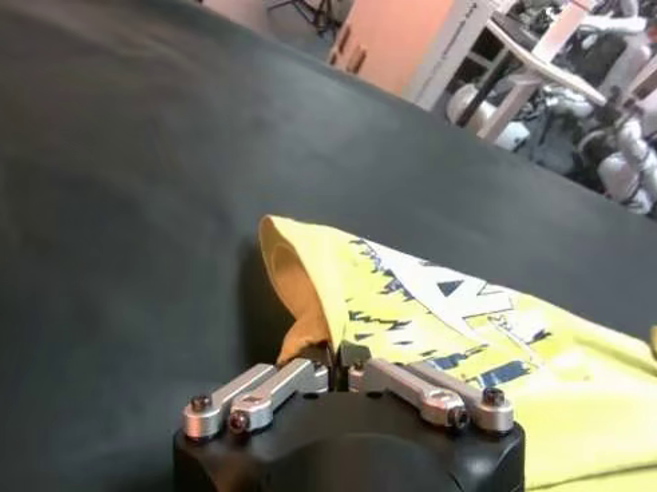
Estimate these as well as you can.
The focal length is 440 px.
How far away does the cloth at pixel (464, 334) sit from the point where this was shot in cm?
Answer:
Approx. 28.9 centimetres
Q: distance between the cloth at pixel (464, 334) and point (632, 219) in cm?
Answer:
Approx. 55.3 centimetres
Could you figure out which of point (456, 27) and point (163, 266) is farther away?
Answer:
Point (456, 27)
